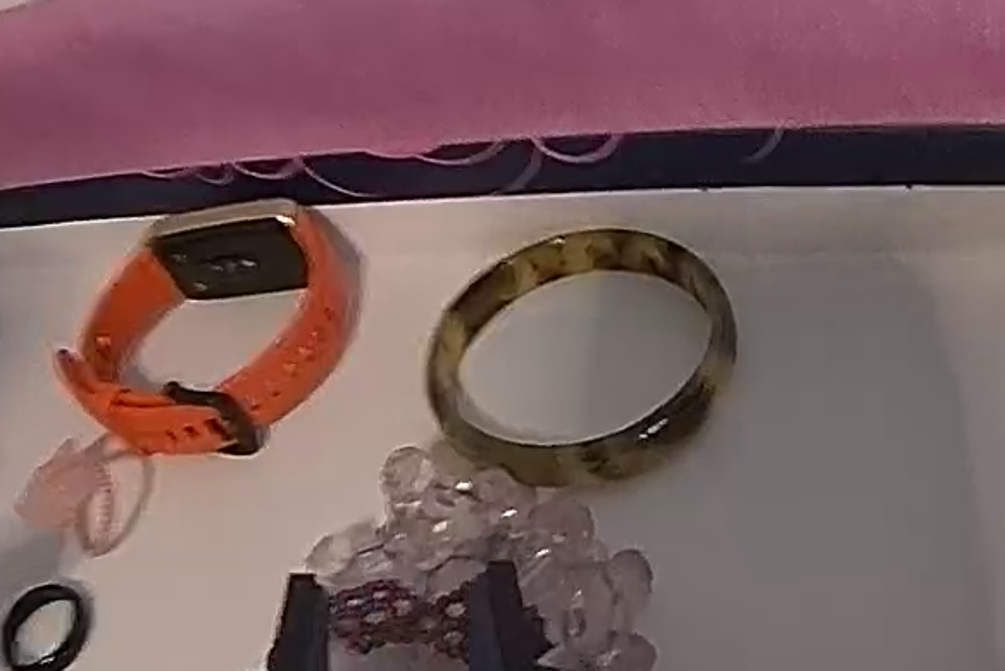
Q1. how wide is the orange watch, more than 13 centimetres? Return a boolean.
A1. False

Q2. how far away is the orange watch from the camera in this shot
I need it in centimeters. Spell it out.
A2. Twenty-five centimetres.

